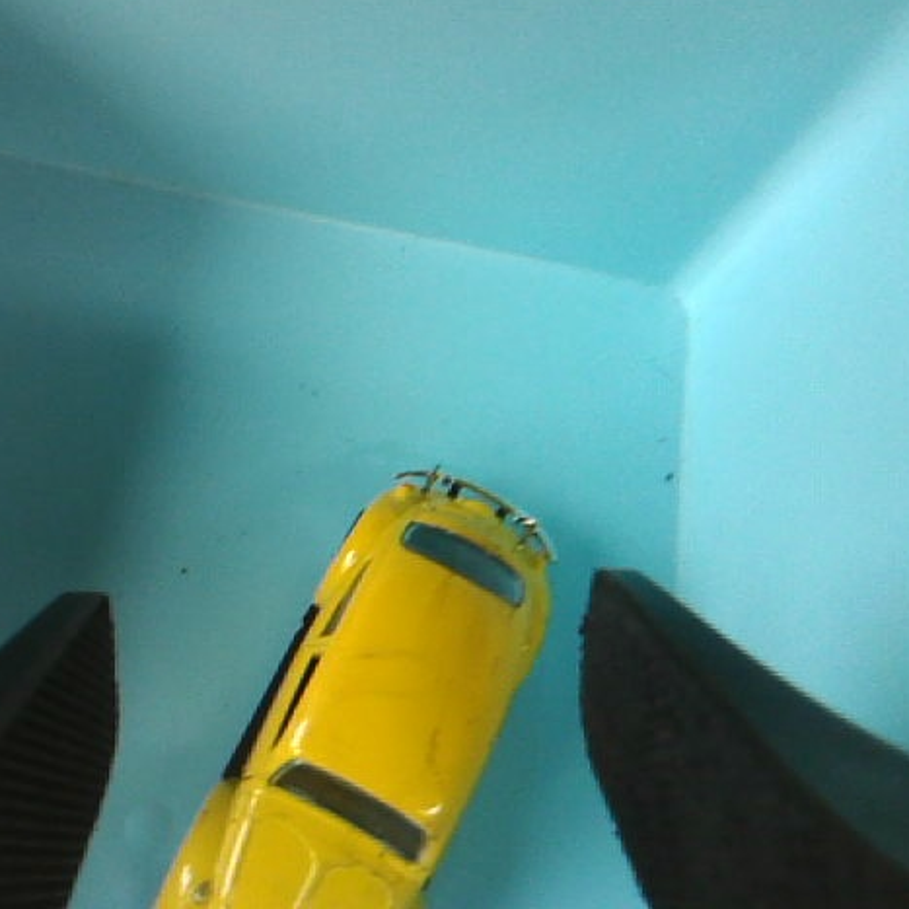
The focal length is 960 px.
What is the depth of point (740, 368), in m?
0.23
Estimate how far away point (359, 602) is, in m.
0.19
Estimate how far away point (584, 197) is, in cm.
23.1
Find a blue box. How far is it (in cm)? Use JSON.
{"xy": [201, 326], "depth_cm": 23.8}
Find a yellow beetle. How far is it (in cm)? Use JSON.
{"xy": [403, 697], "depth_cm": 18.5}
